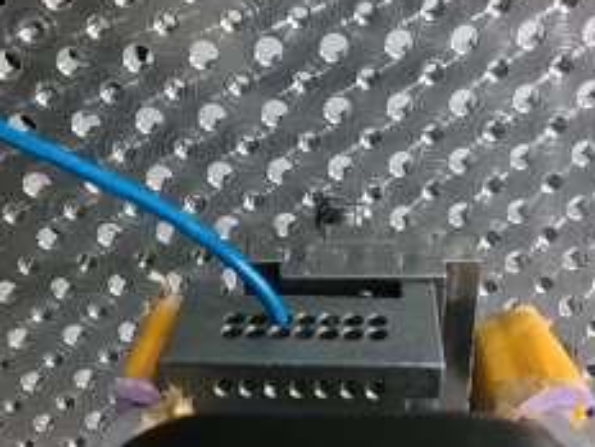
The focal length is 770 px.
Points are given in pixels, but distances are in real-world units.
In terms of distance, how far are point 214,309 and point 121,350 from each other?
0.544ft

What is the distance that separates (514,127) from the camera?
9.70 inches

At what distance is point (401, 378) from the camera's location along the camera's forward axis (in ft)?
0.400

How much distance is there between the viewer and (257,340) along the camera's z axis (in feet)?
0.418

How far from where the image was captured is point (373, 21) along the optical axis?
0.762 feet

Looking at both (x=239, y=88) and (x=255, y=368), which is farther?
(x=239, y=88)

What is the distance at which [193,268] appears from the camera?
0.899 feet

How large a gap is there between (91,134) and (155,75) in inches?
1.17

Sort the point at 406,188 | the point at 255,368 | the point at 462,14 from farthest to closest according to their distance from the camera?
the point at 406,188
the point at 462,14
the point at 255,368

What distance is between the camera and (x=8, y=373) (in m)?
0.296

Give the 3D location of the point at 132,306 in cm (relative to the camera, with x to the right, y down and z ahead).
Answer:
(-5.9, 3.0, 28.2)

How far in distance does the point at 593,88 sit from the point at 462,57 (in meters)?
0.043

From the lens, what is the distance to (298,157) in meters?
0.253

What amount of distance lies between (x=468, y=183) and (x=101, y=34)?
12.6 cm

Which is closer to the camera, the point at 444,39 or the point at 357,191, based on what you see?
the point at 444,39

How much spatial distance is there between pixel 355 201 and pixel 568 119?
74 mm

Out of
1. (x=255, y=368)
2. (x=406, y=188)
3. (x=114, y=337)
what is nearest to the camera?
(x=255, y=368)

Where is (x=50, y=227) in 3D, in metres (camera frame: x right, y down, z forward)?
(-0.084, 0.001, 0.268)

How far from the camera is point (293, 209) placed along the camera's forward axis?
26.2 cm

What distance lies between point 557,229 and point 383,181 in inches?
2.51

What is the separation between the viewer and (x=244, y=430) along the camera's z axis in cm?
9.1

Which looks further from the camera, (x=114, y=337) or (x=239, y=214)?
(x=114, y=337)

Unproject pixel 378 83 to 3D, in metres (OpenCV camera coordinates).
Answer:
(0.025, -0.044, 0.241)
